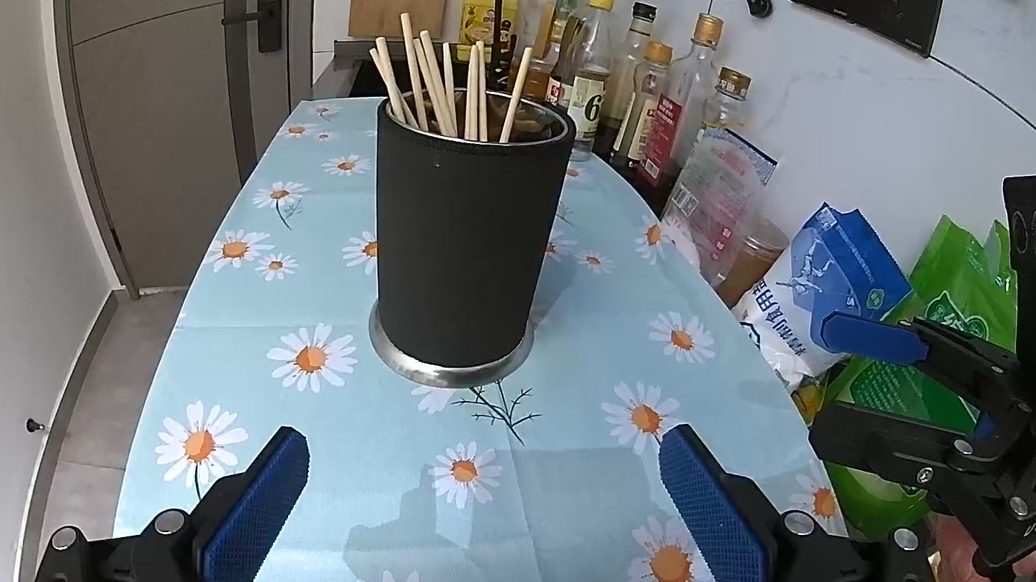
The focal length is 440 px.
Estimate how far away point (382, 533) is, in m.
0.208
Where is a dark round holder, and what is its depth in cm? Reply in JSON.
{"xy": [467, 212], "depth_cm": 20.8}
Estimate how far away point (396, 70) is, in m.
1.039
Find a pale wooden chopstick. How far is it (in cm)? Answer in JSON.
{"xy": [518, 87], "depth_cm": 24.9}
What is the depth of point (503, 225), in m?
0.219
